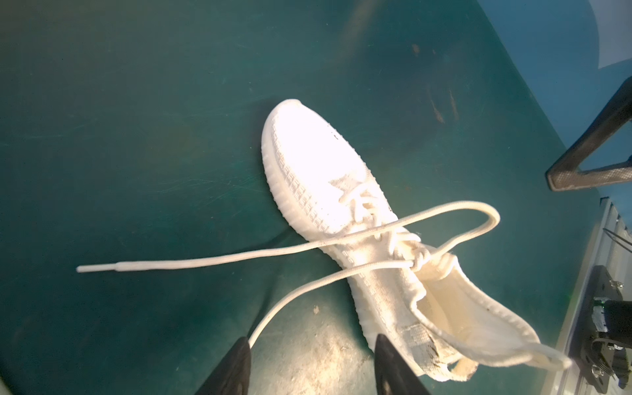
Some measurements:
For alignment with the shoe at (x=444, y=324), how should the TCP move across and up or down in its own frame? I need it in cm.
It's 9.0 cm to the right and 4.1 cm down.
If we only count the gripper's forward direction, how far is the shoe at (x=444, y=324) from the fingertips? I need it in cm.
3.9 cm from the fingertips.
